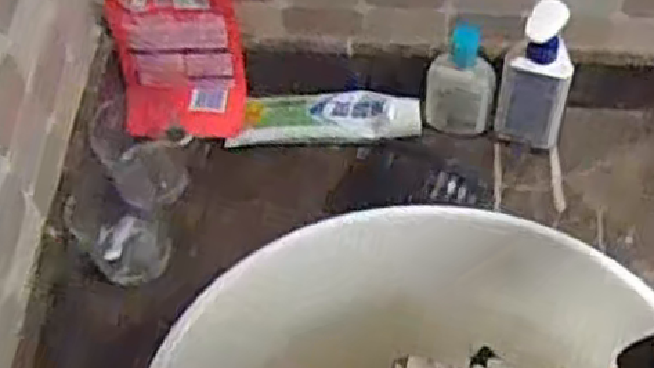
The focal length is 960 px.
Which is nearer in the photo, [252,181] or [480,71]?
[480,71]

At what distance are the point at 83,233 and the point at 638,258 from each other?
1.563 feet

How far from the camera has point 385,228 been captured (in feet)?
2.31

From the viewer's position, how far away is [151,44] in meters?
0.91

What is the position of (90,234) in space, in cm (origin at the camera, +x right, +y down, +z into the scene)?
(-19.5, 4.3, 82.1)

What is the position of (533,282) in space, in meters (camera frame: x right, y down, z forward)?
(0.152, 0.073, 0.694)

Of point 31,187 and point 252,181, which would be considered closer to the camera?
point 31,187

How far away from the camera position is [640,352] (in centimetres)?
48.6

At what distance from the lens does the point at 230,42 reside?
90.7 centimetres

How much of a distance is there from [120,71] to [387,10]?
0.25 metres

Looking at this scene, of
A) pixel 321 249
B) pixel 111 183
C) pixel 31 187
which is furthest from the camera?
pixel 111 183

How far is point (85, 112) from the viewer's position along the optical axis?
0.86 m

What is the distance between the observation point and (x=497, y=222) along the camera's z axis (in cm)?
70.1

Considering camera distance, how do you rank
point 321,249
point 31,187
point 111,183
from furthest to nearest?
point 111,183 > point 31,187 > point 321,249

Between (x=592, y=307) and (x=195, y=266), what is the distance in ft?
1.20

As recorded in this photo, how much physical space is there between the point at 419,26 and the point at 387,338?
1.016 ft

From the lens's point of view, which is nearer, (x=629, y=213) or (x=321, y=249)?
(x=321, y=249)

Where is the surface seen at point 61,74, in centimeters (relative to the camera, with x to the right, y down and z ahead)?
(-22.1, -9.1, 84.1)

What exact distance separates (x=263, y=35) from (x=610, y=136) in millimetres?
368

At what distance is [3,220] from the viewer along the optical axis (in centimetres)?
74.3

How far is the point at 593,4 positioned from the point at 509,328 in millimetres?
311

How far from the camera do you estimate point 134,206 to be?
2.844 ft

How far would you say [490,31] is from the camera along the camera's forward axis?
0.87 m
